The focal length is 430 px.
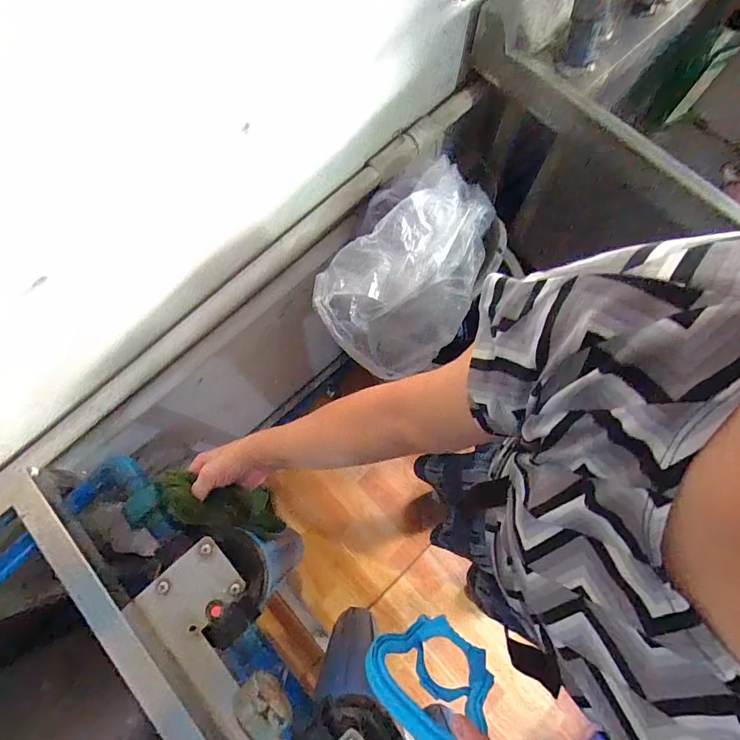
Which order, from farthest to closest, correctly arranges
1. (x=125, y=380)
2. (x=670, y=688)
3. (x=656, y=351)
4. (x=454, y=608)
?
(x=454, y=608) → (x=125, y=380) → (x=670, y=688) → (x=656, y=351)

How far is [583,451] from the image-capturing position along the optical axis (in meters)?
0.230

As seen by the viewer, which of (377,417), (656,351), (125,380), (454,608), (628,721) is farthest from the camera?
(454,608)

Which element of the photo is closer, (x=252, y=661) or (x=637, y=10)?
(x=252, y=661)

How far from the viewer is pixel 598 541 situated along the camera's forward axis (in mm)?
249

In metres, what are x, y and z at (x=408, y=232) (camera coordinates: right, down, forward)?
(0.052, -0.186, 0.572)

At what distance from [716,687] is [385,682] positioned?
255mm

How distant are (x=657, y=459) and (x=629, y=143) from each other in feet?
1.947

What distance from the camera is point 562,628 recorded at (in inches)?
11.44

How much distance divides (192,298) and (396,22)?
18.93 inches

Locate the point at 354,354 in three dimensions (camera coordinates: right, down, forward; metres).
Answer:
(-0.022, -0.023, 0.622)

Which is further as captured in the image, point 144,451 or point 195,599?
point 144,451

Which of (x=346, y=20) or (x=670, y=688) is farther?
(x=346, y=20)

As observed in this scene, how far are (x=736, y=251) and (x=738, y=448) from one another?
8.7 cm

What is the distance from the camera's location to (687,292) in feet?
0.620

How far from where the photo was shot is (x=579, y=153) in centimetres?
66.7

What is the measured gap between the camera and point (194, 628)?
0.458 m

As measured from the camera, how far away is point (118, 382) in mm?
636

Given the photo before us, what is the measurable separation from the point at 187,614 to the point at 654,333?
0.511 m

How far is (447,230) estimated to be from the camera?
1.908ft

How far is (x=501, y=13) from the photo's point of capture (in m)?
0.604

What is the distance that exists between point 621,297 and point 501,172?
0.740 meters

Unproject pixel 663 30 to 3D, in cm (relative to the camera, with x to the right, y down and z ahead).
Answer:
(50.9, -58.9, 73.7)
